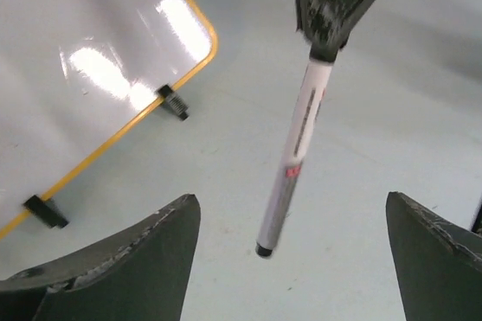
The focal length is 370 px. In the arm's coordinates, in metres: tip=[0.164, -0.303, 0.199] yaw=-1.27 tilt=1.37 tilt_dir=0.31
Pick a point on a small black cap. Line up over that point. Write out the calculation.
Small black cap: at (264, 250)
Where the gripper would land: (296, 284)
Gap right in the picture ~ -0.015 m
Gap up in the picture ~ -0.008 m (measured in the arm's xy plane; from this camera angle, the point appears above the landing spot)
Picture right, in the arm's axes = (cos(yaw), sin(yaw)) = (cos(-1.27), sin(-1.27)) = (0.296, -0.955)
Picture up, in the arm's axes = (-sin(yaw), cos(yaw)) = (0.955, 0.296)
Move = gap right * picture right + gap up * picture up = -0.015 * (0.296, -0.955) + (-0.008) * (0.955, 0.296) = (-0.012, 0.012) m
New position = tip + move = (0.164, -0.303) + (-0.012, 0.012) = (0.152, -0.291) m
Distance to move = sqrt((-0.012)**2 + 0.012**2) = 0.017 m
Lined up to begin with (within 0.02 m)? 0.017 < 0.02, so yes
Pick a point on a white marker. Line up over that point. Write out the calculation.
White marker: at (319, 68)
Where the gripper would land: (296, 284)
Gap right in the picture ~ 0.011 m
Gap up in the picture ~ 0.047 m
Picture right, in the arm's axes = (cos(yaw), sin(yaw)) = (cos(-1.27), sin(-1.27)) = (0.296, -0.955)
Picture up, in the arm's axes = (-sin(yaw), cos(yaw)) = (0.955, 0.296)
Move = gap right * picture right + gap up * picture up = 0.011 * (0.296, -0.955) + 0.047 * (0.955, 0.296) = (0.048, 0.003) m
New position = tip + move = (0.164, -0.303) + (0.048, 0.003) = (0.212, -0.300) m
Distance to move = sqrt(0.048**2 + 0.003**2) = 0.048 m
Lined up to begin with (within 0.02 m)? 0.048 >= 0.02, so no
